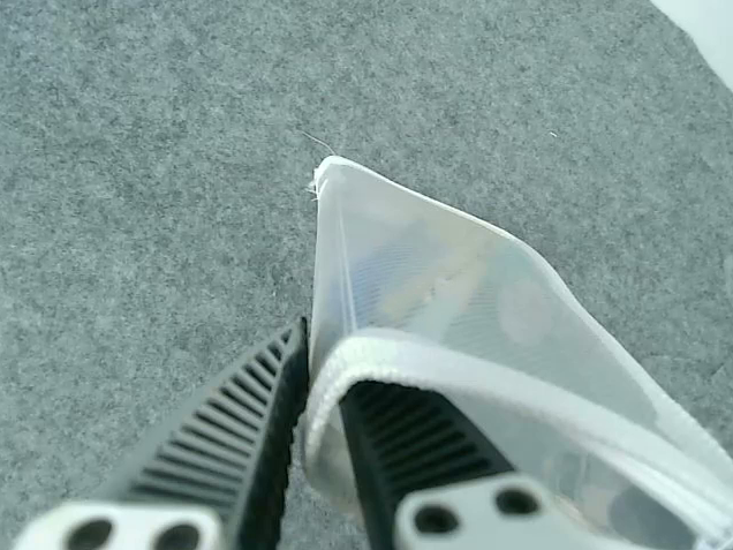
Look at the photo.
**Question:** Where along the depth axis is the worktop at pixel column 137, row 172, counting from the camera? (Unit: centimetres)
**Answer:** 26.0

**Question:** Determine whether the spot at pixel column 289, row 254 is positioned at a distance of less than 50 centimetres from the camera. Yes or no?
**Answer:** Yes.

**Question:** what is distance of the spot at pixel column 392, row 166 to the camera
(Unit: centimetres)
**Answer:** 28.6

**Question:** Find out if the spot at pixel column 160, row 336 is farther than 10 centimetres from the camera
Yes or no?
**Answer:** Yes.

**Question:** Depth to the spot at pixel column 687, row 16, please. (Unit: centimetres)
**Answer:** 33.9

